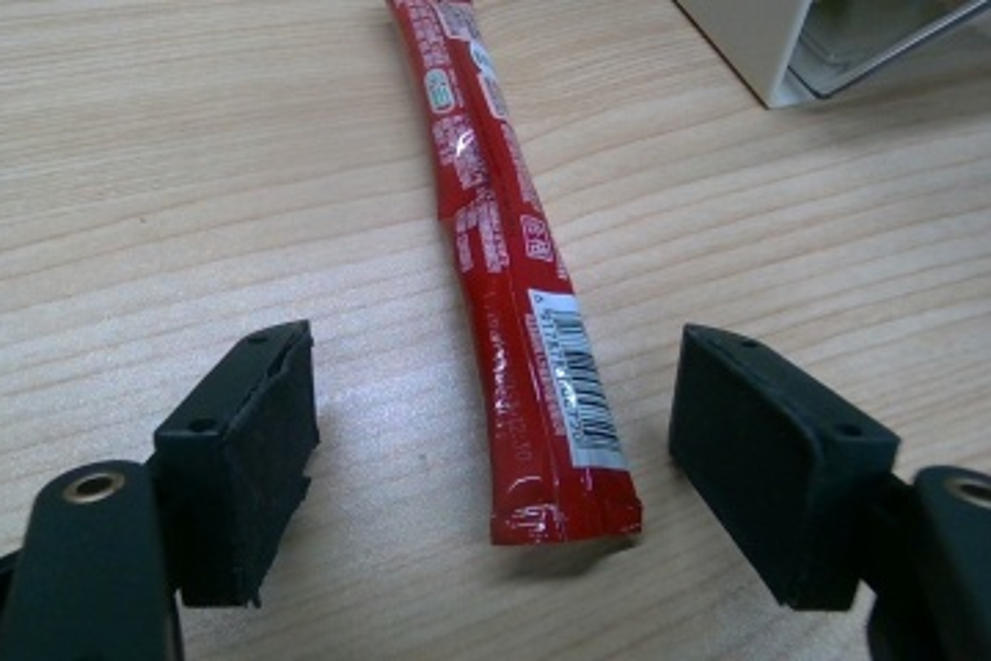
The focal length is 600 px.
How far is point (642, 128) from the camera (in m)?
0.151
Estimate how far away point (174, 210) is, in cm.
13.3
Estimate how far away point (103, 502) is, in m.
0.061
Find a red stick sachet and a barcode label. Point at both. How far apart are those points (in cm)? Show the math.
Red stick sachet: pixel (565, 491), depth ≈ 9.2 cm
Barcode label: pixel (590, 425), depth ≈ 9.7 cm
Gap across the image ≈ 1.1 cm
Depth gap = 9.7 - 9.2 = 0.5 cm
Distance = sqrt(gap across the image^2 + depth gap^2) = sqrt(1.1^2 + 0.5^2) = 1.2 cm
